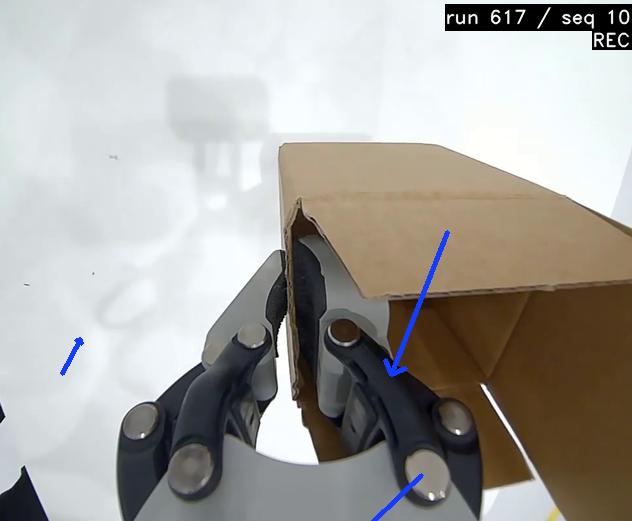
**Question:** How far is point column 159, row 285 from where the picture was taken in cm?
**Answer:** Roughly 24.5 centimetres

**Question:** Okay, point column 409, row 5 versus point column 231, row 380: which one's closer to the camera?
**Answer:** Point column 231, row 380

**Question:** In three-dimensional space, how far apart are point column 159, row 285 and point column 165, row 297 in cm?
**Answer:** Roughly 1.1 centimetres

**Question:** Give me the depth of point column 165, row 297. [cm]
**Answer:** Roughly 24.9 centimetres

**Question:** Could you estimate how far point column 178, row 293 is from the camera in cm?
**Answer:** Roughly 25.0 centimetres

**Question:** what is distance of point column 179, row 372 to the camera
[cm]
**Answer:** Roughly 27.4 centimetres

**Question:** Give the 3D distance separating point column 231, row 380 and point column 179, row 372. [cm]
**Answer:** Roughly 24.7 centimetres

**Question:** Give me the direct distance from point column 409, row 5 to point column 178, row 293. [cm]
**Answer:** Roughly 27.5 centimetres

